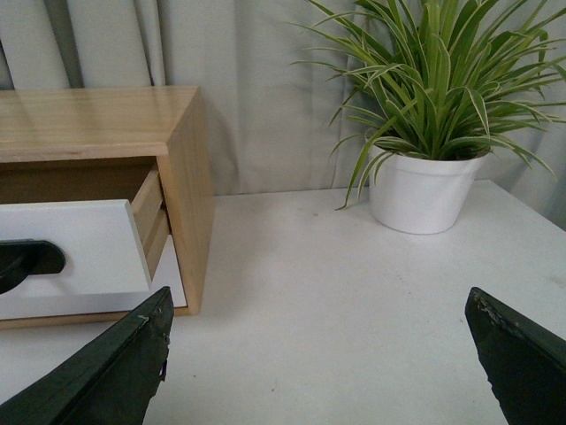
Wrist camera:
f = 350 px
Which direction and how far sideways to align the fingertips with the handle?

left by 183 millimetres

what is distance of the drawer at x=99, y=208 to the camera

232 millimetres

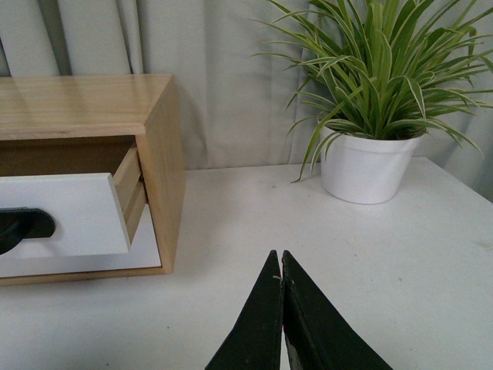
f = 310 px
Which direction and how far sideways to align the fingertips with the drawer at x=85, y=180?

left by 131 millimetres

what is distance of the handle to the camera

236 millimetres

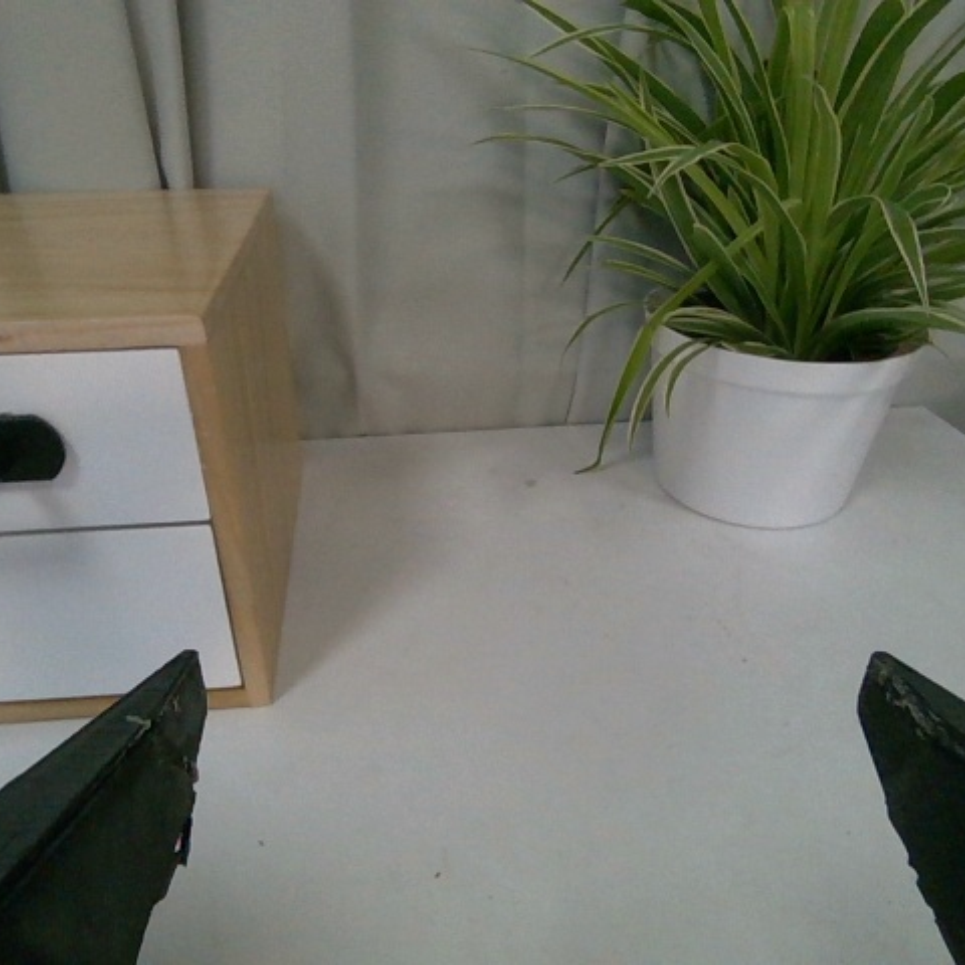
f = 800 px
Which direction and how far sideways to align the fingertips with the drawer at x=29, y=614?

left by 203 millimetres

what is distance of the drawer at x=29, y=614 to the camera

366 millimetres

